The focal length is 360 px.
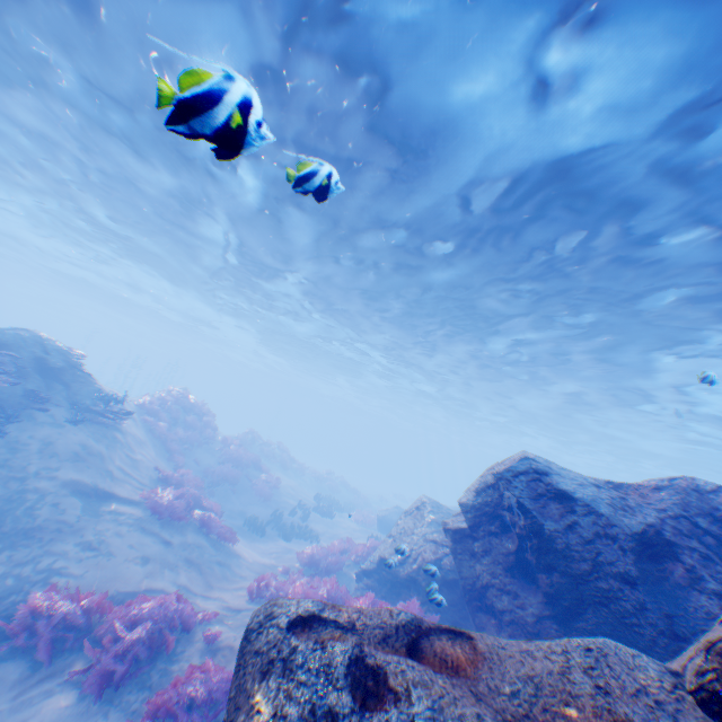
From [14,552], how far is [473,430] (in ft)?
187

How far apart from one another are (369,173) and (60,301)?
7568 cm

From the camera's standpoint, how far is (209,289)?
29297mm

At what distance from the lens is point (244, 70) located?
9.55 m

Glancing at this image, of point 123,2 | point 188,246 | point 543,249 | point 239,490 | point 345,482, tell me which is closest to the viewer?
point 123,2

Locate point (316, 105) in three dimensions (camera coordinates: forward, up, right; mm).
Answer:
(9883, 6995, -1220)

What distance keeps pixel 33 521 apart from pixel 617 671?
447 inches

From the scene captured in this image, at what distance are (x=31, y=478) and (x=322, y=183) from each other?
11.1 m

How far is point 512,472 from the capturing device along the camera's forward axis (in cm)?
645

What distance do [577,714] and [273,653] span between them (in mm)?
2359

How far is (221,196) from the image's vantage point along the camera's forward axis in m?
15.7

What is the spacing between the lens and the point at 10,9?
9984mm

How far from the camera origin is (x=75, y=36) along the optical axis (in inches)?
401

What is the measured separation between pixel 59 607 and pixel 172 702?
3105mm

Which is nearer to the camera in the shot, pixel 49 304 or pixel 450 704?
pixel 450 704

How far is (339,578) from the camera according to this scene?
516 inches

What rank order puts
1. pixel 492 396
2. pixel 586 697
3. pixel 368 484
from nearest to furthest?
pixel 586 697 → pixel 492 396 → pixel 368 484

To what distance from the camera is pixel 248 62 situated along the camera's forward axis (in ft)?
30.5

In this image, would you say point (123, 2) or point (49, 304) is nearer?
point (123, 2)

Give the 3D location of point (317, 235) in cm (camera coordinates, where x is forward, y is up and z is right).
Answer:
(1625, 566, -196)

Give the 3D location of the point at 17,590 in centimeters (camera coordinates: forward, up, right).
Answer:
(716, -456, -682)

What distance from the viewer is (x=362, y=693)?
2.74 metres

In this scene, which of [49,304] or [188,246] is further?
[49,304]
